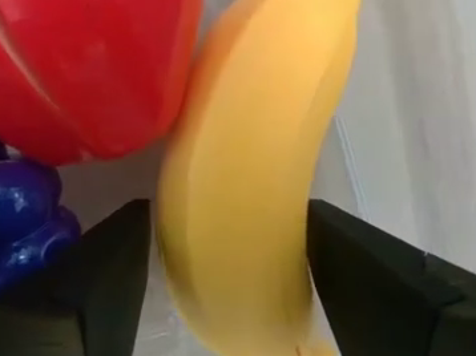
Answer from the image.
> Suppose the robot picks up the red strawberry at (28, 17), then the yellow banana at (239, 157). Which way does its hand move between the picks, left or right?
right
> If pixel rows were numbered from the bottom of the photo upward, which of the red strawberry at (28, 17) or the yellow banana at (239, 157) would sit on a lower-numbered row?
the yellow banana
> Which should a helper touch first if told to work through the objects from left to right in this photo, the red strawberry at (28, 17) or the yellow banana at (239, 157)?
the red strawberry
